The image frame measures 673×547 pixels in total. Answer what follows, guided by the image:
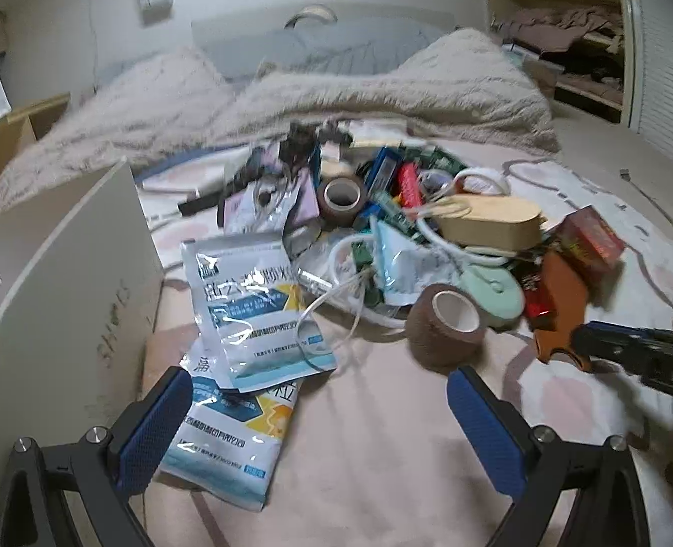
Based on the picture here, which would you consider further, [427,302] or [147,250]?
[147,250]

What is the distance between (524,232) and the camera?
0.183 meters

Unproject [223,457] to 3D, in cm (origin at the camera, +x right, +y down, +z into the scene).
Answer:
(-4.9, 8.1, 11.1)

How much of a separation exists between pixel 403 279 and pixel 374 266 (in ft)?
0.066

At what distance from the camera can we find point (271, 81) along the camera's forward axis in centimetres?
62.8

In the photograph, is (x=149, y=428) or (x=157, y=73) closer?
(x=149, y=428)

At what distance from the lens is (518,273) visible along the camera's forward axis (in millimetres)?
197

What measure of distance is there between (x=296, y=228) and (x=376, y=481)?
0.182m

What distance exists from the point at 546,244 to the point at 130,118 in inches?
28.52

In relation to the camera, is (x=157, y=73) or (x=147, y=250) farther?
(x=157, y=73)

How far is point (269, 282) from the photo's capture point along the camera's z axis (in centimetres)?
17.3

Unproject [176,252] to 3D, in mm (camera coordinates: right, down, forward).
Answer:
(-158, -22, 274)

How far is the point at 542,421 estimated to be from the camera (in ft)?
0.392

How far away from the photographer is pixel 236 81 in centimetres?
69.3

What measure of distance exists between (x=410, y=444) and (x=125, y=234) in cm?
21.4

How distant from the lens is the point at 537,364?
0.148m

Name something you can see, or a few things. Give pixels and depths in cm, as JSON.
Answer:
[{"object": "white container", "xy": [70, 288], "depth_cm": 9.7}, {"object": "bed", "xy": [370, 438], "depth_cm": 13.1}]

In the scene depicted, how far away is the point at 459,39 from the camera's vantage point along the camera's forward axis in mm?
529
